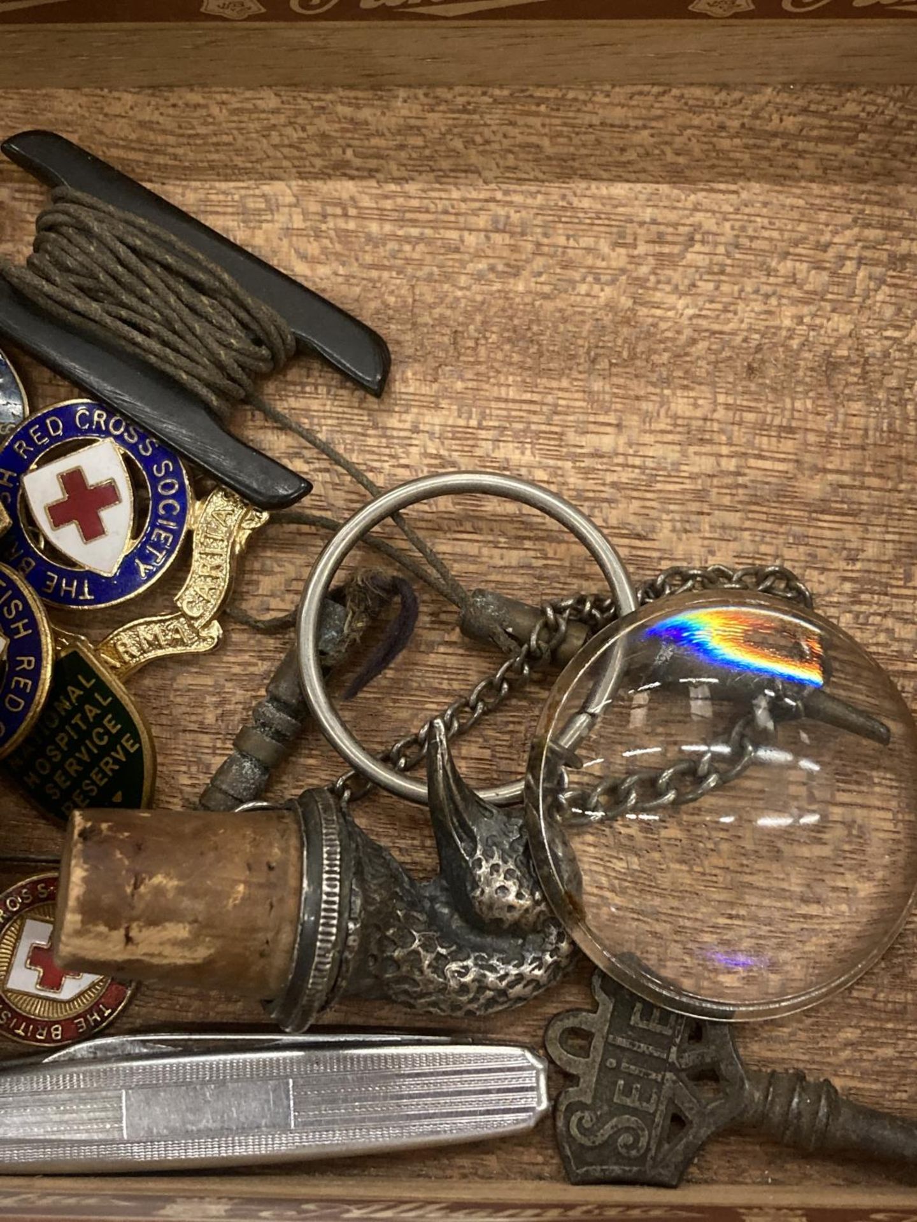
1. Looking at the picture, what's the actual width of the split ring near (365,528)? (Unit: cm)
4 cm
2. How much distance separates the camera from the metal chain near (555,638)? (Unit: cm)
22 cm
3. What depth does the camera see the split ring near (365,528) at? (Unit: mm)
222 mm
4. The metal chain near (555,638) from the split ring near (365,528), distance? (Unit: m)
0.03 m
